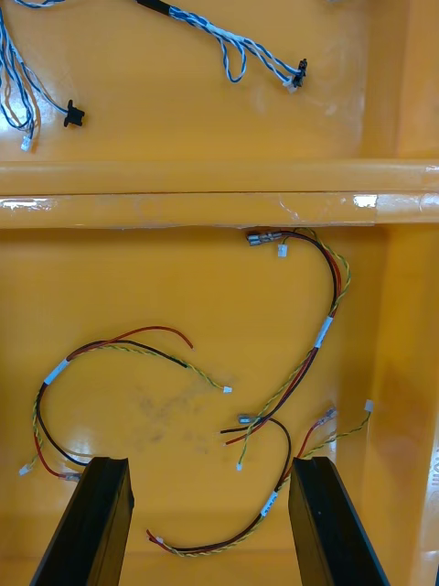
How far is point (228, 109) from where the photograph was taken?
0.219 meters

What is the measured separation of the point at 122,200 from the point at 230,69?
4.45 inches

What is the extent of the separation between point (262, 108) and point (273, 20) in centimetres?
4.8

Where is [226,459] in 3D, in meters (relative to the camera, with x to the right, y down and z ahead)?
(0.011, 0.129, 0.280)

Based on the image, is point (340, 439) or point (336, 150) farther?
point (340, 439)

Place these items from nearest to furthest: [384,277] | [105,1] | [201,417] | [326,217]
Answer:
[326,217] < [105,1] < [384,277] < [201,417]

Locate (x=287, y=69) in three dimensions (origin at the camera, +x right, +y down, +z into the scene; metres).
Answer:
(0.045, -0.131, 0.210)

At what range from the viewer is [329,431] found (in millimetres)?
277

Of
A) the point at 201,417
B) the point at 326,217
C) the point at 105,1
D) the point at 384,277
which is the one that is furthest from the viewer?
the point at 201,417

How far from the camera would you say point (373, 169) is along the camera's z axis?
16.8 centimetres

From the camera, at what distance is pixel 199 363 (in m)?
0.261

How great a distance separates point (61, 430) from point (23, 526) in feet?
0.319

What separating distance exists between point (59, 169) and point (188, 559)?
1.033ft

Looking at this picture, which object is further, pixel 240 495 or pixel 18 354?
pixel 240 495

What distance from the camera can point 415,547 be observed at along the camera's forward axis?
8.96 inches

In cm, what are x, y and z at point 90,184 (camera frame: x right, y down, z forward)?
(-5.7, -5.1, 16.8)

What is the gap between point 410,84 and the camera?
8.37 inches

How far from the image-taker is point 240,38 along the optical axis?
8.08 inches

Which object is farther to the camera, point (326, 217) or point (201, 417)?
point (201, 417)

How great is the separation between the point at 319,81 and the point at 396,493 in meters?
0.273

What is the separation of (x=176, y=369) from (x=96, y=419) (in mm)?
73

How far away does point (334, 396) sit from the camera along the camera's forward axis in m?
0.270

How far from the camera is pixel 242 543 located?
0.979 ft
